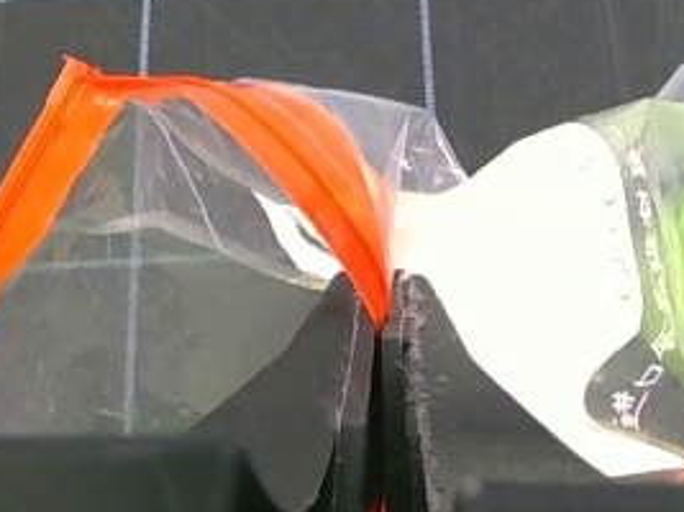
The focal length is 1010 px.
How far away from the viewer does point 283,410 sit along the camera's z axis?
0.309 ft

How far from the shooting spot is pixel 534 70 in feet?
1.160

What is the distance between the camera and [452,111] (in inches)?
13.86

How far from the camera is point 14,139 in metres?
0.365

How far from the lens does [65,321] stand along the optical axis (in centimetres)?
32.8

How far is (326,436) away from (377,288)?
42 millimetres

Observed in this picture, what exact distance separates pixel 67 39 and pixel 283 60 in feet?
0.269

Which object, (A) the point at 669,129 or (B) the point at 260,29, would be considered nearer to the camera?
(A) the point at 669,129

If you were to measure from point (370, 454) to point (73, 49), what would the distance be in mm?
313

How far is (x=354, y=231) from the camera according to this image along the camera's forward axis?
12.7cm

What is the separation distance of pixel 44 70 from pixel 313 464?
0.322m

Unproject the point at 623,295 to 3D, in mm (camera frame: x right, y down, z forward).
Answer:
(88, 12, 309)

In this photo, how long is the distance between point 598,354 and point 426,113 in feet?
0.343

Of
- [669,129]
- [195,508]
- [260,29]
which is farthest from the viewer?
[260,29]

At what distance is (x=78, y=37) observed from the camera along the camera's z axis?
375 mm

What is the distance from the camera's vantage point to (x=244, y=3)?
0.372 m

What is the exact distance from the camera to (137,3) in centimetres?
37.7

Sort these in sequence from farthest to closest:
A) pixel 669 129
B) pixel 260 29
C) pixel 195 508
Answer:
pixel 260 29 > pixel 669 129 > pixel 195 508

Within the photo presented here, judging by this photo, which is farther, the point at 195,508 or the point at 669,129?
the point at 669,129

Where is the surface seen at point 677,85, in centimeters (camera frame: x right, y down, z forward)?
(11.8, -6.0, 34.4)

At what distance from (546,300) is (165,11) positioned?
0.179 m

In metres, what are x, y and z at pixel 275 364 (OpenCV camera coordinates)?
(-0.007, 0.011, 0.107)
